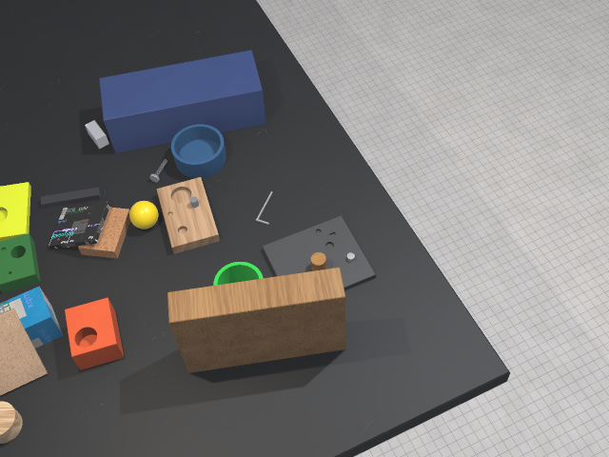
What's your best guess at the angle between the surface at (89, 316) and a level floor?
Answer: 0°
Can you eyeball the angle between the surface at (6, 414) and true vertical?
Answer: 90°
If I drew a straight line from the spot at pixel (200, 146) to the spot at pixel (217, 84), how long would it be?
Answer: 96 millimetres
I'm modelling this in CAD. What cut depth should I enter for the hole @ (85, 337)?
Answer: 21 millimetres
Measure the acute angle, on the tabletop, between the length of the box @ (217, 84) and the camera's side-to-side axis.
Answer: 12°
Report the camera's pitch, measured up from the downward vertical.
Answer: 35°
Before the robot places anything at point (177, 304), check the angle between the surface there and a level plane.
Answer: 0°
